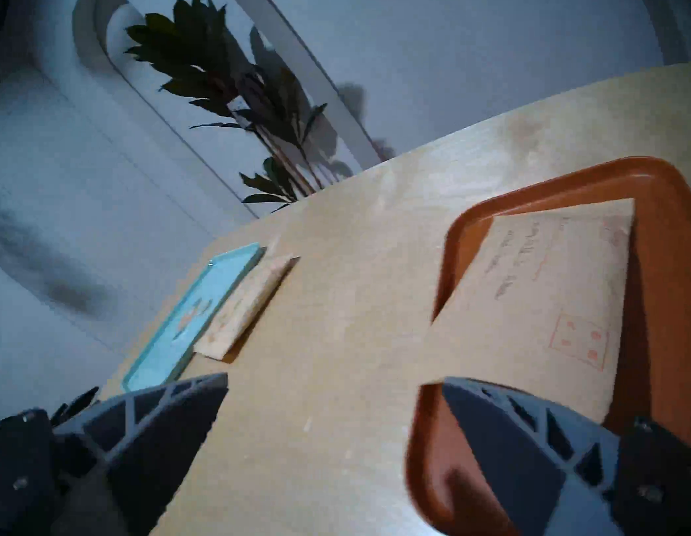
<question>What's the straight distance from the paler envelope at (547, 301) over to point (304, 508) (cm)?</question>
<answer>19.4</answer>
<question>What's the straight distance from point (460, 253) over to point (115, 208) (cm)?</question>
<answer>271.8</answer>
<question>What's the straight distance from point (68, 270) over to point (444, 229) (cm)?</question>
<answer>260.8</answer>
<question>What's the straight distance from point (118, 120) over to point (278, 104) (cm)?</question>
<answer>148.9</answer>
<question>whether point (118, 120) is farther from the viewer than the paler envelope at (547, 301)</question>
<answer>Yes.</answer>
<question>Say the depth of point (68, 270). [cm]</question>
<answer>195.5</answer>
